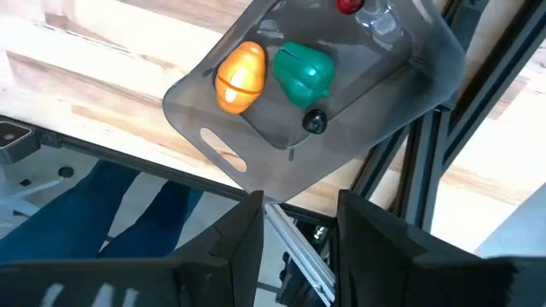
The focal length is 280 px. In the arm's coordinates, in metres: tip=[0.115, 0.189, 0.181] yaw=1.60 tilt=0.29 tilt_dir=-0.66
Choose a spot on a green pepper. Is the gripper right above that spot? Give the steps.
Green pepper: pixel (302, 67)
Going straight down, the gripper lands at: (325, 78)
Gap right in the picture ≈ -0.020 m
Gap up in the picture ≈ 0.008 m
Picture right, in the arm's axes = (cos(yaw), sin(yaw)) = (cos(1.60), sin(1.60)) = (-0.029, 1.000)
Picture up, in the arm's axes = (-sin(yaw), cos(yaw)) = (-1.000, -0.029)
Move = gap right * picture right + gap up * picture up = -0.020 * (-0.029, 1.000) + 0.008 * (-1.000, -0.029) = (-0.007, -0.020) m
Goal = tip + move = (0.115, 0.189) + (-0.007, -0.020) = (0.108, 0.169) m
Length of the move = sqrt((-0.007)^2 + (-0.020)^2) = 0.021 m
Lined up (within 0.02 m)? 0.021 >= 0.02, so no
